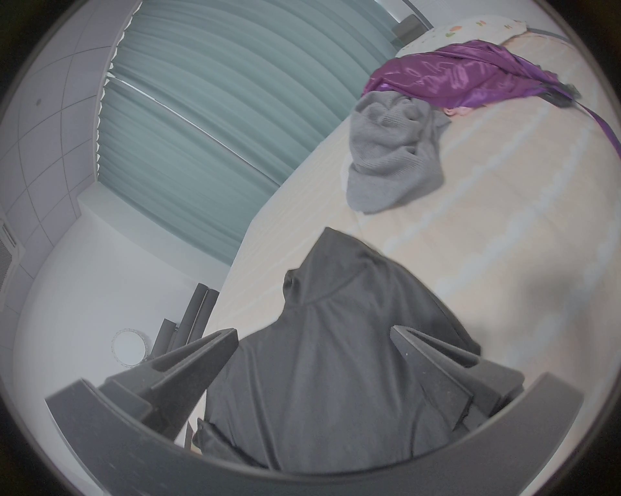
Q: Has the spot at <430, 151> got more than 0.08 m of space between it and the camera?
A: Yes.
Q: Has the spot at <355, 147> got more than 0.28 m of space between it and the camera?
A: No.
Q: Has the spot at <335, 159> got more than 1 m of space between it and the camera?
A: No.
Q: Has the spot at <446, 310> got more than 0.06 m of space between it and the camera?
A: Yes.
